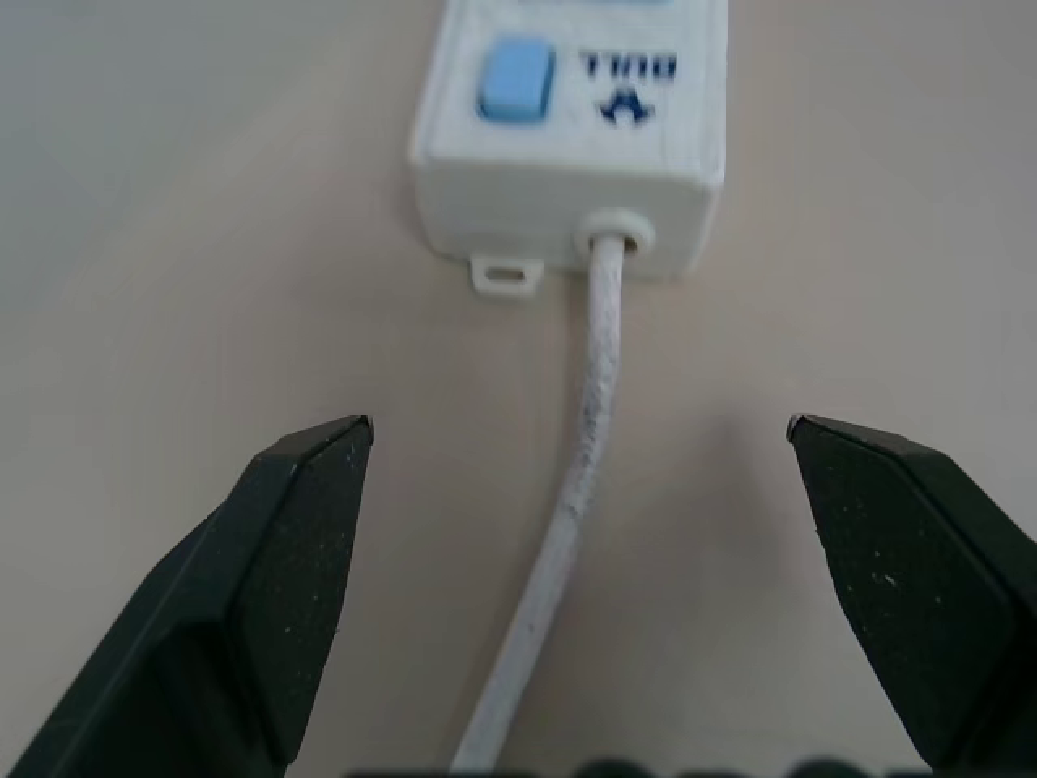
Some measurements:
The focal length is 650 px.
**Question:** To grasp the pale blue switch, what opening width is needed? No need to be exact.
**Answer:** 14 mm

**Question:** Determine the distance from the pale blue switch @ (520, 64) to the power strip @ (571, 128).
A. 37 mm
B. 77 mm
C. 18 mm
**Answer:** C. 18 mm

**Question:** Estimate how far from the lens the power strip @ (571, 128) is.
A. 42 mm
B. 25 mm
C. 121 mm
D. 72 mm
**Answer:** C. 121 mm

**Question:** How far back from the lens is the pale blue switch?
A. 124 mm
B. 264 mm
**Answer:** A. 124 mm

